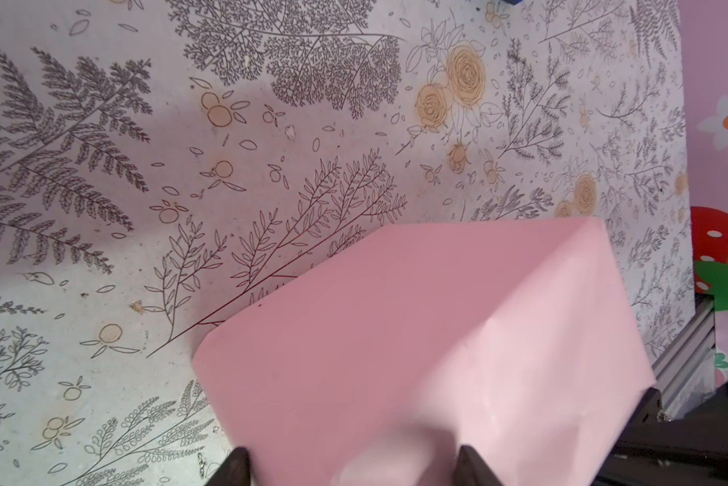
### how far ahead of the gripper tips is the gift box near (x=459, y=334) along its axis
Reply in plain English.
Around 1.7 centimeters to go.

### The gift box near (x=459, y=334) sits on which side of the fingers, left or right? Reply in plain English.
Right, judging by the image.

### Tell me whether the hand should shift up or down, as the wrist camera sees it, to point at the gift box near (x=459, y=334). Reply in plain English.
Go up.

